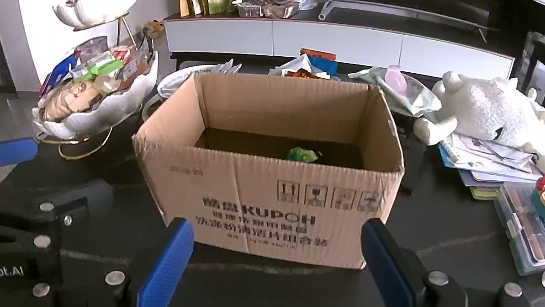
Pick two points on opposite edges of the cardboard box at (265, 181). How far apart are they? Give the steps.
Physical span ≈ 20.2 cm
Opposite edges: (258, 255), (276, 75)
Span in the image = sqrt((276 - 258)^2 + (255 - 75)^2) = 181 px
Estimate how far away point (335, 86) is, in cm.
30.6
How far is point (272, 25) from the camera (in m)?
1.307
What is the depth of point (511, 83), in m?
0.360
